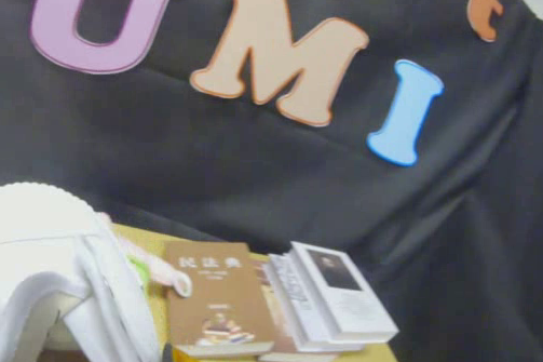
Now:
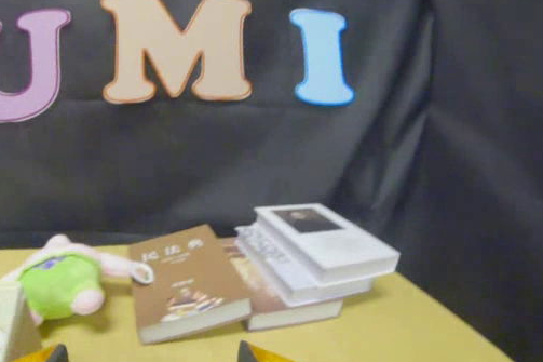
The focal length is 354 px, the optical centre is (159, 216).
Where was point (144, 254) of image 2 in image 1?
[181, 258]
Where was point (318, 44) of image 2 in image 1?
[409, 101]
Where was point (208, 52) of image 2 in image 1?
[309, 72]
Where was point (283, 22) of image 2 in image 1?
[388, 67]
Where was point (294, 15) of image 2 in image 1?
[400, 64]
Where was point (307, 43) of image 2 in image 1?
[399, 96]
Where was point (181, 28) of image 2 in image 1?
[294, 39]
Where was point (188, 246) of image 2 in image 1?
[225, 264]
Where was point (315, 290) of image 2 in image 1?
[324, 343]
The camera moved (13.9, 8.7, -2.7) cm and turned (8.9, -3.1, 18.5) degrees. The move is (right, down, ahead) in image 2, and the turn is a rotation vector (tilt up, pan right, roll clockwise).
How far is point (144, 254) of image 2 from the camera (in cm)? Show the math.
In image 1: (181, 258)
Lens distortion: too large to triangulate
Depth ≈ 66.4 cm
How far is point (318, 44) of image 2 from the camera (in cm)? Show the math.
In image 1: (409, 101)
Lens distortion: too large to triangulate
Depth ≈ 74.8 cm
